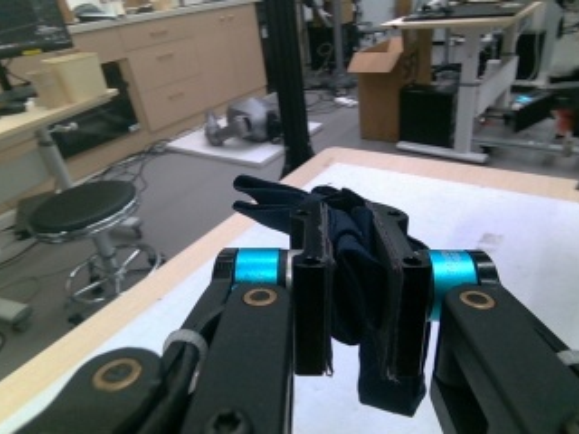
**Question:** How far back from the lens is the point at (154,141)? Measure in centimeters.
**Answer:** Approximately 288.4 cm.

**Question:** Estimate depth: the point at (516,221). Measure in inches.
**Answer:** It's 19.2 in away.

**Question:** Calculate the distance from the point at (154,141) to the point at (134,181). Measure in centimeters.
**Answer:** ~58.8 cm

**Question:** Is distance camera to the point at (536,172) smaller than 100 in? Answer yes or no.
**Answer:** Yes

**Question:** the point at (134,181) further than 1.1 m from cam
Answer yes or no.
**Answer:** Yes

